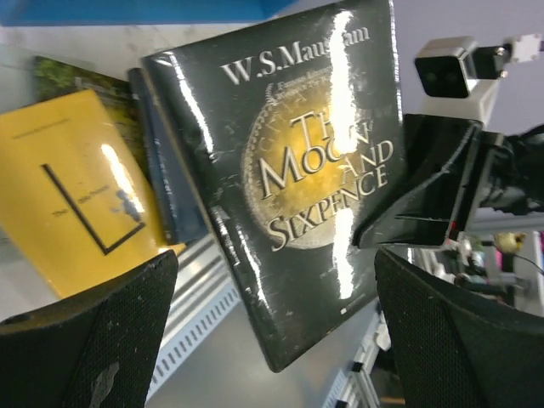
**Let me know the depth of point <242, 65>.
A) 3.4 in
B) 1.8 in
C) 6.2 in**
C

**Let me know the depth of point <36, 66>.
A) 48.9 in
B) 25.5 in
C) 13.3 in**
C

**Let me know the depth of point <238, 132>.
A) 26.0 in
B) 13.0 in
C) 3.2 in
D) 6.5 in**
D

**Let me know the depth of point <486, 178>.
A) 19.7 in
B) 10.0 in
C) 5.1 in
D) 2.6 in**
B

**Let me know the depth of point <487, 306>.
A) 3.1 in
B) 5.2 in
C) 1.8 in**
A

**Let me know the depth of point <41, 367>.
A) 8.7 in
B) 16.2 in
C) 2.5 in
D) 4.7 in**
C

